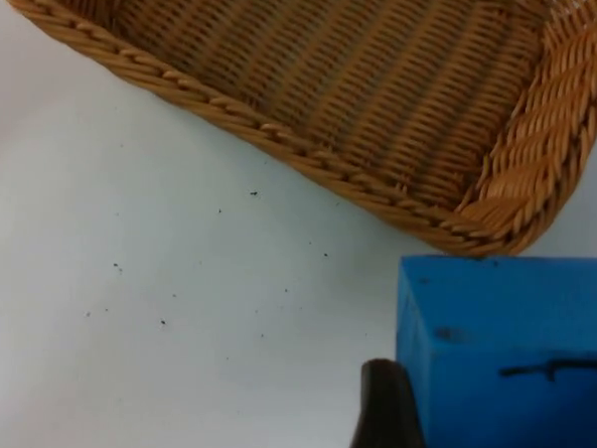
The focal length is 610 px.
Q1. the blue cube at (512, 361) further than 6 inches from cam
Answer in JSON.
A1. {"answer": false}

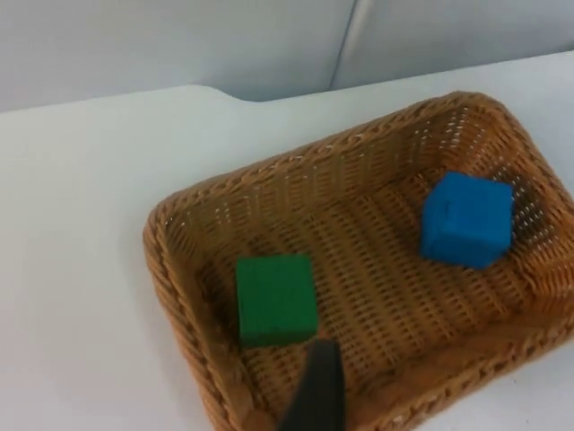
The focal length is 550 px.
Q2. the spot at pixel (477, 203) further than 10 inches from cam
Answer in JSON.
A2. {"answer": true}

